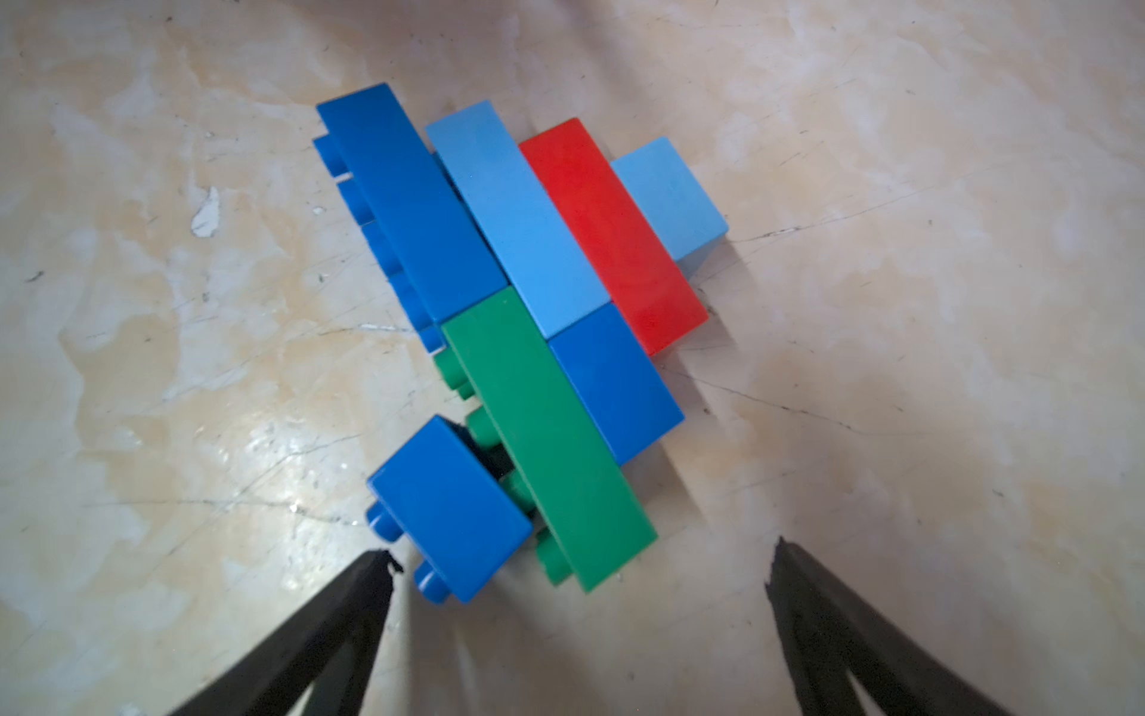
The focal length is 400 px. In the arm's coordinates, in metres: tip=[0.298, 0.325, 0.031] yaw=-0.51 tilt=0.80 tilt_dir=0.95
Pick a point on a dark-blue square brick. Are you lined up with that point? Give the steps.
Dark-blue square brick: pixel (613, 385)
Going straight down, the gripper lands at: (578, 581)
Gap right in the picture ≈ 0.007 m
Gap up in the picture ≈ 0.041 m
Picture right, in the arm's axes = (cos(yaw), sin(yaw)) = (cos(-0.51), sin(-0.51)) = (0.873, -0.488)
Picture up, in the arm's axes = (-sin(yaw), cos(yaw)) = (0.488, 0.873)
Move = gap right * picture right + gap up * picture up = 0.007 * (0.873, -0.488) + 0.041 * (0.488, 0.873) = (0.026, 0.032) m
New position = tip + move = (0.298, 0.325) + (0.026, 0.032) = (0.324, 0.357) m
Distance to move = sqrt(0.026^2 + 0.032^2) = 0.041 m
Lined up (within 0.02 m)? 0.041 >= 0.02, so no
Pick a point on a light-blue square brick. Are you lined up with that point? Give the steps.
Light-blue square brick: pixel (672, 198)
Going straight down, the gripper lands at: (578, 581)
Gap right in the picture ≈ 0.024 m
Gap up in the picture ≈ 0.091 m
Picture right, in the arm's axes = (cos(yaw), sin(yaw)) = (cos(-0.51), sin(-0.51)) = (0.873, -0.488)
Picture up, in the arm's axes = (-sin(yaw), cos(yaw)) = (0.488, 0.873)
Move = gap right * picture right + gap up * picture up = 0.024 * (0.873, -0.488) + 0.091 * (0.488, 0.873) = (0.065, 0.068) m
New position = tip + move = (0.298, 0.325) + (0.065, 0.068) = (0.363, 0.393) m
Distance to move = sqrt(0.065^2 + 0.068^2) = 0.094 m
Lined up (within 0.02 m)? 0.094 >= 0.02, so no
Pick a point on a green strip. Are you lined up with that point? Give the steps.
Green strip: pixel (544, 433)
Going straight down, the gripper lands at: (578, 581)
Gap right in the picture ≈ -0.009 m
Gap up in the picture ≈ 0.030 m
Picture right, in the arm's axes = (cos(yaw), sin(yaw)) = (cos(-0.51), sin(-0.51)) = (0.873, -0.488)
Picture up, in the arm's axes = (-sin(yaw), cos(yaw)) = (0.488, 0.873)
Move = gap right * picture right + gap up * picture up = -0.009 * (0.873, -0.488) + 0.030 * (0.488, 0.873) = (0.007, 0.031) m
New position = tip + move = (0.298, 0.325) + (0.007, 0.031) = (0.305, 0.356) m
Distance to move = sqrt(0.007^2 + 0.031^2) = 0.032 m
Lined up (within 0.02 m)? 0.032 >= 0.02, so no
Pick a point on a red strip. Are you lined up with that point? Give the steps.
Red strip: pixel (610, 235)
Going straight down, the gripper lands at: (578, 581)
Gap right in the picture ≈ 0.007 m
Gap up in the picture ≈ 0.078 m
Picture right, in the arm's axes = (cos(yaw), sin(yaw)) = (cos(-0.51), sin(-0.51)) = (0.873, -0.488)
Picture up, in the arm's axes = (-sin(yaw), cos(yaw)) = (0.488, 0.873)
Move = gap right * picture right + gap up * picture up = 0.007 * (0.873, -0.488) + 0.078 * (0.488, 0.873) = (0.044, 0.065) m
New position = tip + move = (0.298, 0.325) + (0.044, 0.065) = (0.342, 0.390) m
Distance to move = sqrt(0.044^2 + 0.065^2) = 0.078 m
Lined up (within 0.02 m)? 0.078 >= 0.02, so no
